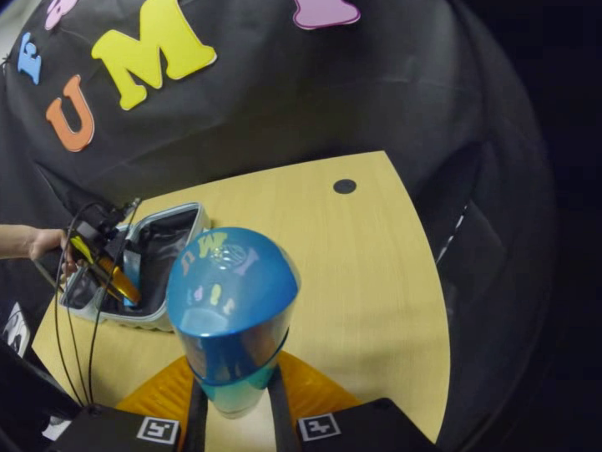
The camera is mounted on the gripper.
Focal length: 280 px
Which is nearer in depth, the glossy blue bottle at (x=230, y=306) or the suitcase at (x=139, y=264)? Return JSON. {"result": "glossy blue bottle"}
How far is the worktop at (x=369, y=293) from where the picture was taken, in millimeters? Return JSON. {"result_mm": 448}
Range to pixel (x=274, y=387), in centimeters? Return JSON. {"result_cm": 10.0}
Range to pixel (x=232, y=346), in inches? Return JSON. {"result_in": 2.4}
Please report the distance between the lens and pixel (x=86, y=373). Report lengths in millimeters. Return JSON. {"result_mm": 390}
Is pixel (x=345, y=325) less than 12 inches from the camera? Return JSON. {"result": false}
